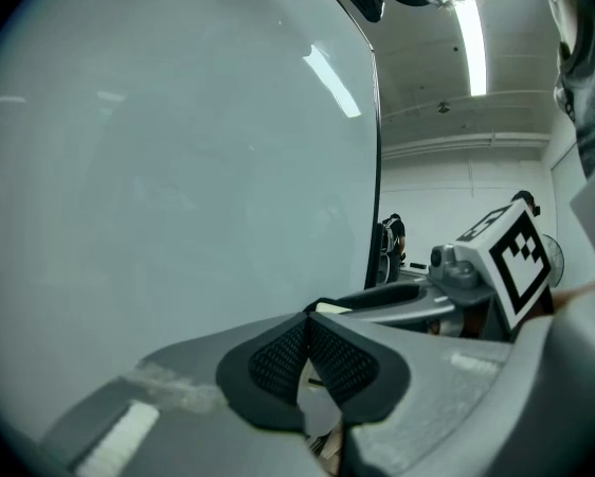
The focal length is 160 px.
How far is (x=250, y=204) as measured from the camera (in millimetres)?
118

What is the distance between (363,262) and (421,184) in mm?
2967

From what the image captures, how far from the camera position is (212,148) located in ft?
0.30

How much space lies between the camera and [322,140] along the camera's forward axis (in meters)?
0.17

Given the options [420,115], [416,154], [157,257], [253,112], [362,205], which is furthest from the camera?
[416,154]

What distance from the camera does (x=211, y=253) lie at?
0.10 meters

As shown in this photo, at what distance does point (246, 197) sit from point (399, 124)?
3.32 m

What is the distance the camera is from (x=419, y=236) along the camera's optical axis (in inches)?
88.97

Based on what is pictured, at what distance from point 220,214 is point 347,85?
28.9cm

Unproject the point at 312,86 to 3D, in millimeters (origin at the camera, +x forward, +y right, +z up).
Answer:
(145, 18, 183)

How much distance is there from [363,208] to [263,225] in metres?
0.19

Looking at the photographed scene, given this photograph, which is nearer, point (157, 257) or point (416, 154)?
point (157, 257)

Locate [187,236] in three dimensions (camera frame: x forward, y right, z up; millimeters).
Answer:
(89, -68, 0)

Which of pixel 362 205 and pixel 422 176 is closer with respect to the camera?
pixel 362 205

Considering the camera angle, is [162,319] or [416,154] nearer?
[162,319]

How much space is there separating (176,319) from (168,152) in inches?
4.15

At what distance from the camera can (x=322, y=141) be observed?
0.17 m

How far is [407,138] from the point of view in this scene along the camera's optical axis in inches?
87.01

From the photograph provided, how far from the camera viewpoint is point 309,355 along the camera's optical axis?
96 millimetres

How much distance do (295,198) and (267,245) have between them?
0.173 feet

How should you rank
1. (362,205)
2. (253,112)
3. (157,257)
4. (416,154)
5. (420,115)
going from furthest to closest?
(416,154) → (420,115) → (362,205) → (253,112) → (157,257)

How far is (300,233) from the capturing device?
16.0 centimetres

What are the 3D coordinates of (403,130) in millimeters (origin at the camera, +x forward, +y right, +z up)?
(2146, 1883, 1875)
